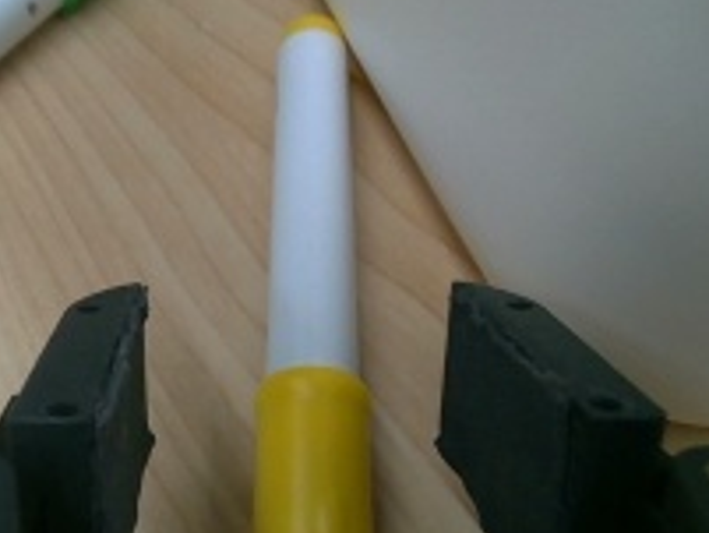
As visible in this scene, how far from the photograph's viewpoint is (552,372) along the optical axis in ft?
0.255

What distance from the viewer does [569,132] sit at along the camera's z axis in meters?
0.106

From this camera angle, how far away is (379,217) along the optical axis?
0.504ft

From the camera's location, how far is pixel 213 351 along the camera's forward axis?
0.130m

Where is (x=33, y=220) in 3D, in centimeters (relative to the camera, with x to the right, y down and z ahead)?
(-6.2, -0.9, 14.2)

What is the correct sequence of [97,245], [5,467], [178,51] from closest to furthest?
[5,467]
[97,245]
[178,51]

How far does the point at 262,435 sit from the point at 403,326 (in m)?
0.037

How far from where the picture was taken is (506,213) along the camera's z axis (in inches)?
4.88

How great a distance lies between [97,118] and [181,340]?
5.9cm

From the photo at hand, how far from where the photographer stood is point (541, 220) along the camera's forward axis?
11.7 cm

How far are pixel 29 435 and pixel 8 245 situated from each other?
0.084m

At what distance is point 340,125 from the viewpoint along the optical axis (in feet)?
0.509

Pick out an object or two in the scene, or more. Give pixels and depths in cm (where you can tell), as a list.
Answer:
- bin wall (689,97)
- yellow-capped marker (315,397): 11.4 cm

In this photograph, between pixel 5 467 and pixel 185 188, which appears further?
pixel 185 188

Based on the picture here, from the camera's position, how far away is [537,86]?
10.7 centimetres

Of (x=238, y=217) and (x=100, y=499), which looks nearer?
(x=100, y=499)

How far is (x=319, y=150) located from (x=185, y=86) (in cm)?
4.2

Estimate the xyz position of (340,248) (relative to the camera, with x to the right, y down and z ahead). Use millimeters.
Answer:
(-3, -3, 136)
